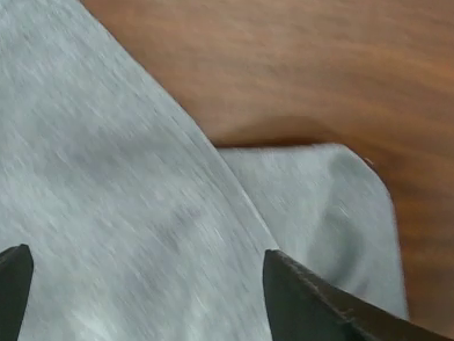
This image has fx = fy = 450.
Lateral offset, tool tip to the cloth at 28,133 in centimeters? 5.3 to the left
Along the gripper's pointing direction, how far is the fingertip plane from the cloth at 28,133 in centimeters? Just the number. 6.5
